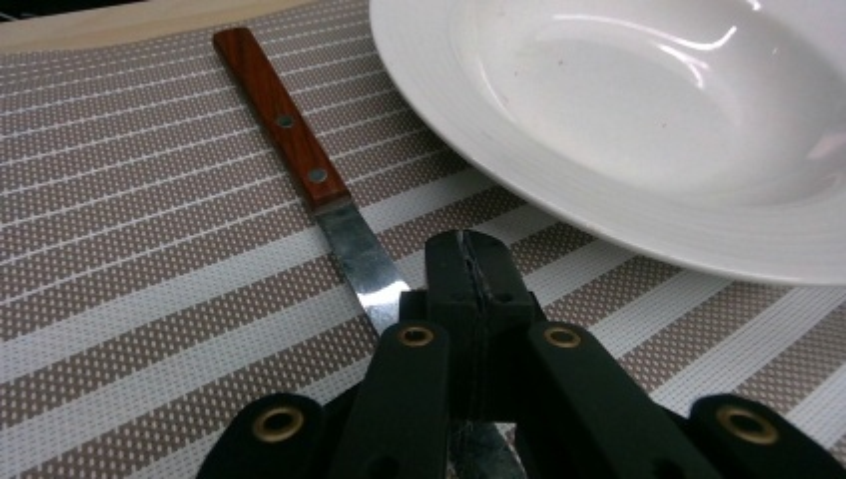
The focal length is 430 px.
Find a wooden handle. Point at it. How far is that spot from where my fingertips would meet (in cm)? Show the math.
Where the fingertips would meet: pixel (462, 264), depth: about 11.2 cm
Wooden handle: pixel (312, 170), depth: about 13.4 cm
Ahead = object depth - fingertip depth = 13.4 - 11.2 = 2.2 cm
Right of the fingertips: about -4.5 cm
Down from the fingertips: about -2.8 cm
Distance = sqrt(ahead^2 + right^2 + down^2) = sqrt(2.2^2 + (-4.5)^2 + (-2.8)^2) = 5.7 cm
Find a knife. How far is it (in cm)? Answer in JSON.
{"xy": [368, 268], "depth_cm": 12.3}
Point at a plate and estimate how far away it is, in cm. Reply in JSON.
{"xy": [647, 112], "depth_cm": 17.2}
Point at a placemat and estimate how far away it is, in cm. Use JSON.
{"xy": [180, 312], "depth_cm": 11.5}
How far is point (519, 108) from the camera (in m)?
0.17
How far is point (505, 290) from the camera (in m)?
0.08
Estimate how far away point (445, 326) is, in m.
0.08
